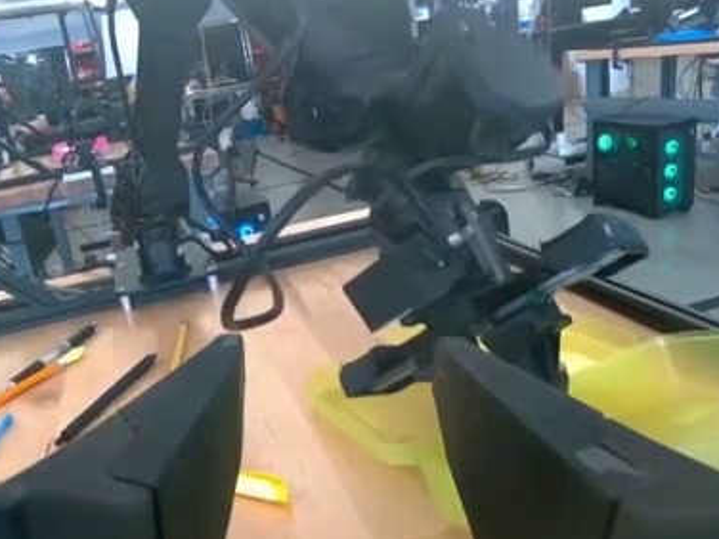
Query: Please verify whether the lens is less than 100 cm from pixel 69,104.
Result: no
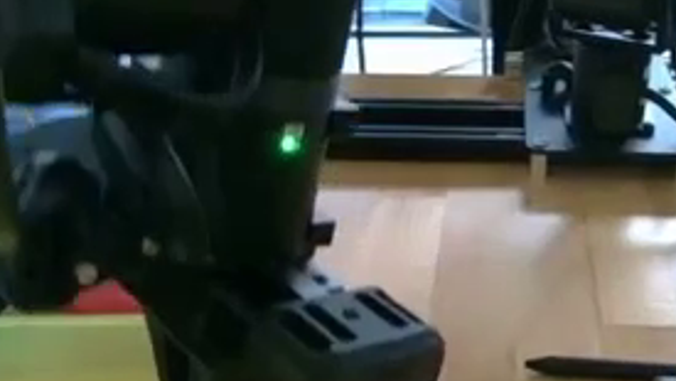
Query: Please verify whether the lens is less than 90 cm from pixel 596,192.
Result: yes
